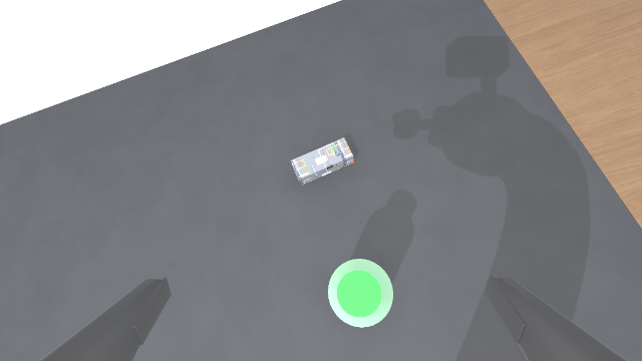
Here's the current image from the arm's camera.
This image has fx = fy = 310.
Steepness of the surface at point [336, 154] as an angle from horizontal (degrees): 0
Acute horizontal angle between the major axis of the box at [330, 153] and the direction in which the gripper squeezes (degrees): 22
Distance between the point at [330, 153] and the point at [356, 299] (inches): 8
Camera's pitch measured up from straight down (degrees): 20
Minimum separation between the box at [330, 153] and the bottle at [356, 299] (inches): 5
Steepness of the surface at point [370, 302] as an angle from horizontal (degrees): 0
